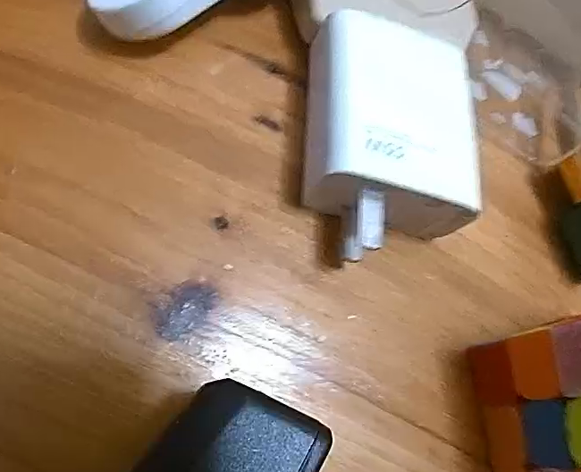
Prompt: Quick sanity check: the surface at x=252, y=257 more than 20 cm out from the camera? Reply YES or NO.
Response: NO

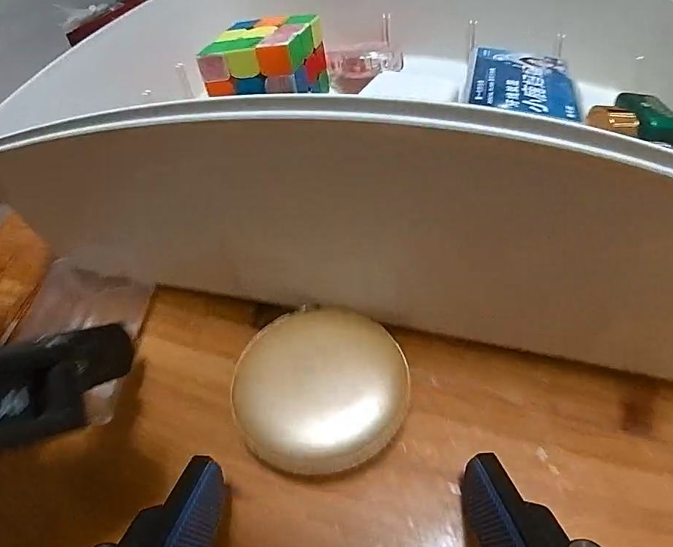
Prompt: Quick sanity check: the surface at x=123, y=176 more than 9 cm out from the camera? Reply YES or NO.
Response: YES

